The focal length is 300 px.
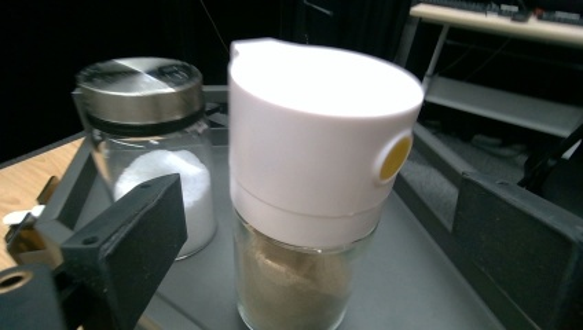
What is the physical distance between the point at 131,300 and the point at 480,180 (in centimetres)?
9.4

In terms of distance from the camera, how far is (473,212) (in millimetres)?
85

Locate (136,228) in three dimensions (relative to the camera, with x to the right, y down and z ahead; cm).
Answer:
(-3.5, 1.5, 6.7)

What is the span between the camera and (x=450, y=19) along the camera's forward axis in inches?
57.29

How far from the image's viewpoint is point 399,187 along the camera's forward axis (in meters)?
0.308

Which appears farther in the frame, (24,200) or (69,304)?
(24,200)

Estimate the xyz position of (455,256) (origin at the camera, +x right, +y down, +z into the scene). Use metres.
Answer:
(0.135, 0.075, 0.243)

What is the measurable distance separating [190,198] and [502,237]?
0.189 m

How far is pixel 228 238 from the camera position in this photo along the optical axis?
269mm

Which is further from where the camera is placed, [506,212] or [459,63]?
[459,63]

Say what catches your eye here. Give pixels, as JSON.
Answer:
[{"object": "white-capped jar", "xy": [312, 186]}]

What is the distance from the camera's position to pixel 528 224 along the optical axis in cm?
6.9

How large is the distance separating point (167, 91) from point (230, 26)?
1.213 meters

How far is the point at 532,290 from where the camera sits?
0.225ft

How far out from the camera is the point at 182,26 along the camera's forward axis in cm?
110.4

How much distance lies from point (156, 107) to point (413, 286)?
220 mm

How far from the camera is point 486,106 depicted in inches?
70.39

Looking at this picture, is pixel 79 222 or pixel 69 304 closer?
pixel 69 304
